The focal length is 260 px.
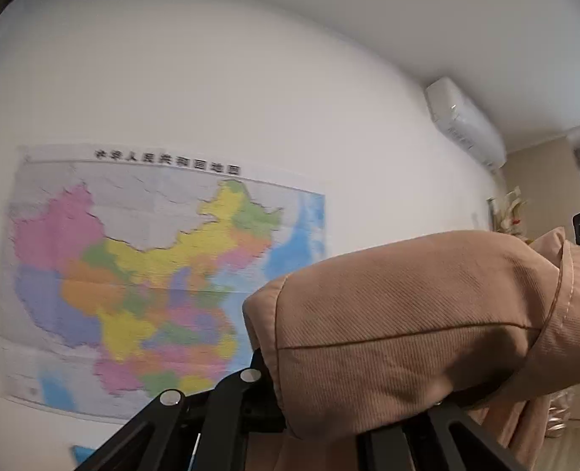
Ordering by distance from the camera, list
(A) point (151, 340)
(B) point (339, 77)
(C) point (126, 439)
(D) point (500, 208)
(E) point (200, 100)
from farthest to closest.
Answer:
(D) point (500, 208), (B) point (339, 77), (E) point (200, 100), (A) point (151, 340), (C) point (126, 439)

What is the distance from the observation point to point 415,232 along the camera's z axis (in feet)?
2.929

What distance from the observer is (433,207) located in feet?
3.190

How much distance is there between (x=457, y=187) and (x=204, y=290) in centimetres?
123.9

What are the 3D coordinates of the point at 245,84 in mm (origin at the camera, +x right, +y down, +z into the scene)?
(-142, -470, 703)

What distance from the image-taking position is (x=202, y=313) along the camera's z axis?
543 millimetres

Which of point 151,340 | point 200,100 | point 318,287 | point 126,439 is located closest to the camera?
point 126,439

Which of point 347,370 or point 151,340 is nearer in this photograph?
point 347,370

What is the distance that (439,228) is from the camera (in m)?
0.968

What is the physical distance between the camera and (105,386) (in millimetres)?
401

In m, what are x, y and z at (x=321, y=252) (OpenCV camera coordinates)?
(0.086, 0.046, 0.703)

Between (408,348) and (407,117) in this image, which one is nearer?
(408,348)

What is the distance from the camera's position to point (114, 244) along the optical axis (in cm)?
48.4

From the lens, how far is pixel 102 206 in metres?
0.484

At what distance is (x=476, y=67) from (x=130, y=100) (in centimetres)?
161.9

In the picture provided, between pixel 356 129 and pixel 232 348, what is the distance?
31.58 inches

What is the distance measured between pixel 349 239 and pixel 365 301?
2.297 feet

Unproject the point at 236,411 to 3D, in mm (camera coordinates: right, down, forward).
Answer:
(-16, 49, 60)

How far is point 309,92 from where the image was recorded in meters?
0.801

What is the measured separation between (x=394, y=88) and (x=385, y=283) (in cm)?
129.7

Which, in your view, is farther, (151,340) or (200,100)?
(200,100)

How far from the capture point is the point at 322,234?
2.340 ft

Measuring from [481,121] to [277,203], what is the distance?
1.376 meters
